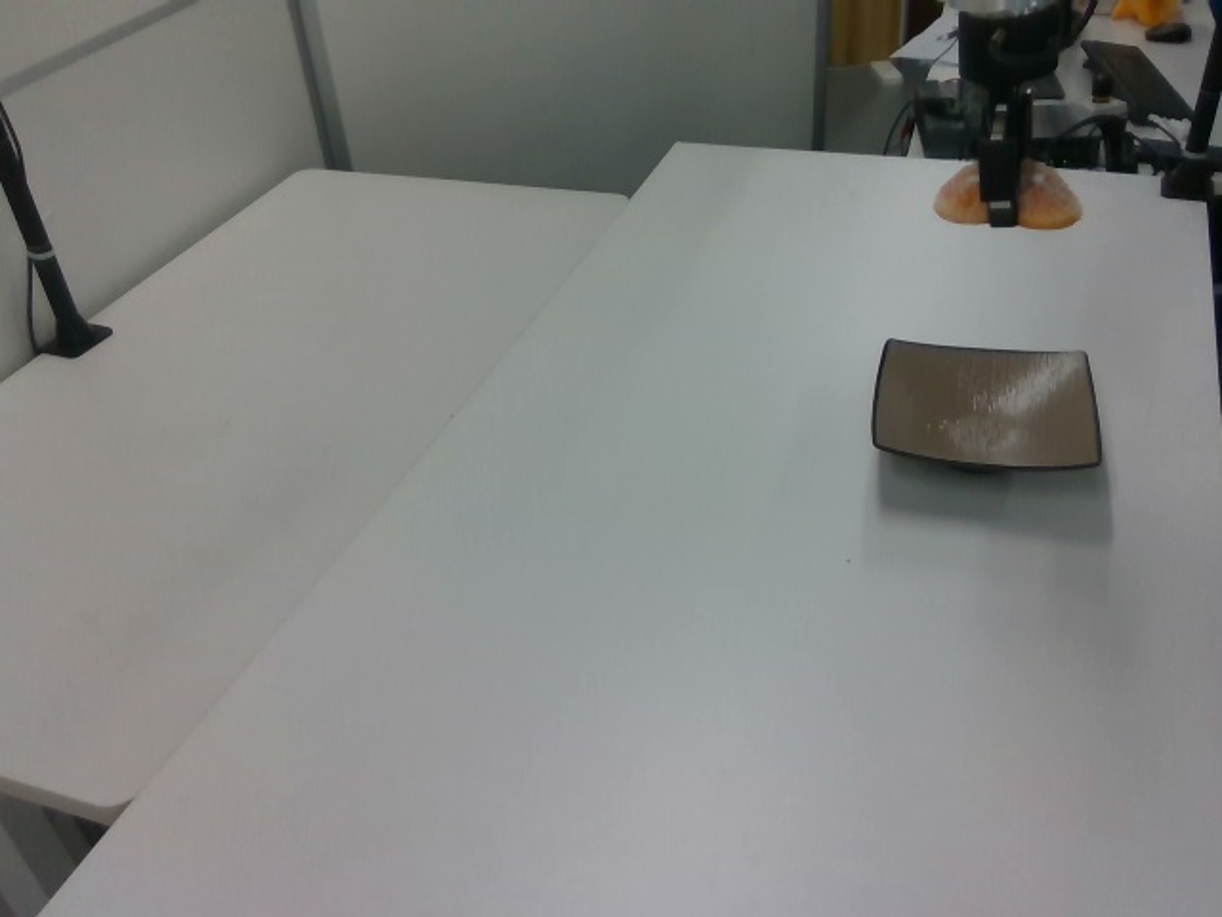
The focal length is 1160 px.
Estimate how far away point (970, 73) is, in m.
0.914
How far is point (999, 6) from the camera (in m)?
0.866
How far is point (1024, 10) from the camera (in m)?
0.876
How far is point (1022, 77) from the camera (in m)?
0.896
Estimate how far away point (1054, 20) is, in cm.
88.7
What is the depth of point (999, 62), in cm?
89.3
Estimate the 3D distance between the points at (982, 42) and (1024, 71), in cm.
3.9
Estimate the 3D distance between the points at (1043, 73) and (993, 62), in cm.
4.0
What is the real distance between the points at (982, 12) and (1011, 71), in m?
0.050
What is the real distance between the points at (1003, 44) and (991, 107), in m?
0.048
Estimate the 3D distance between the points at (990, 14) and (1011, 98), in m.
0.065
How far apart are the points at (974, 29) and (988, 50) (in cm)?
1.9
